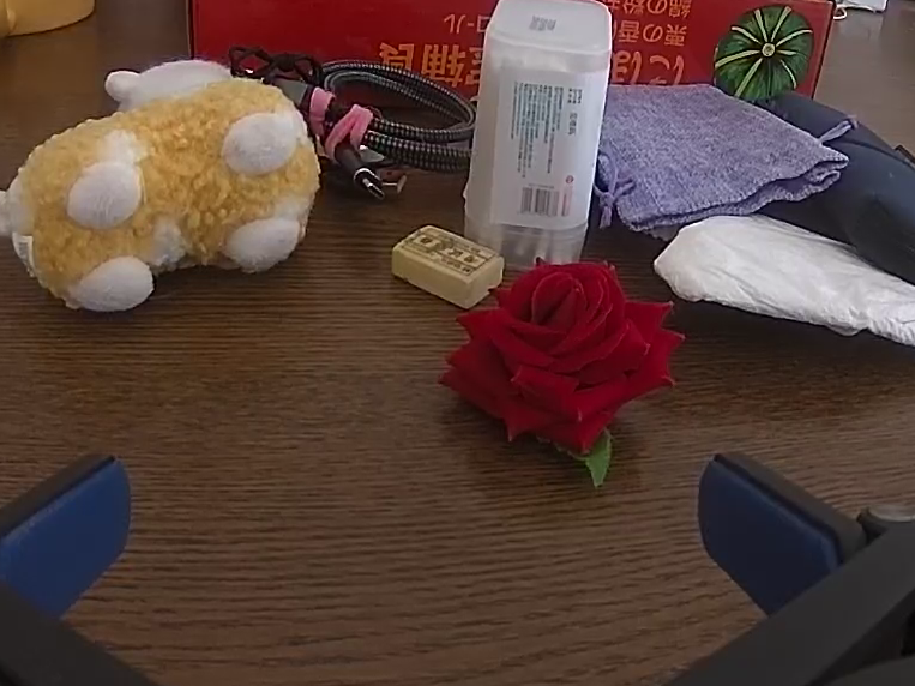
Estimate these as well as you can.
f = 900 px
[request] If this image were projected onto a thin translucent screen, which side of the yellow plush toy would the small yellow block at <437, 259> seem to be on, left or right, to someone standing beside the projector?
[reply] right
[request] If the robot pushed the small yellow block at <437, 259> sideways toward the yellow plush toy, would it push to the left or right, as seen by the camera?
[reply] left
